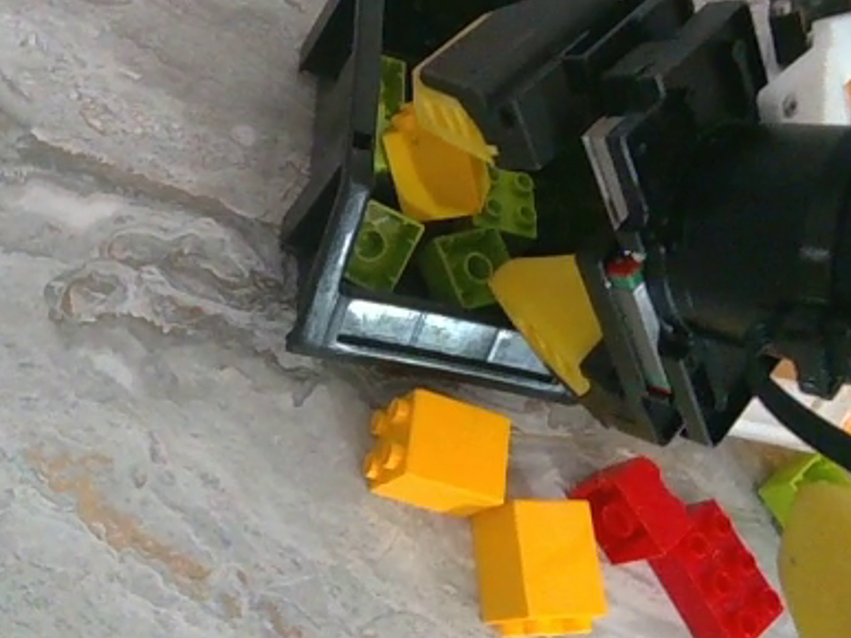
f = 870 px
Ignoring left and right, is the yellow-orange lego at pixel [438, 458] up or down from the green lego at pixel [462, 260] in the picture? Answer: down
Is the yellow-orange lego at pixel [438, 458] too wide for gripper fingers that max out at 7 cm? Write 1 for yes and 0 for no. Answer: 0
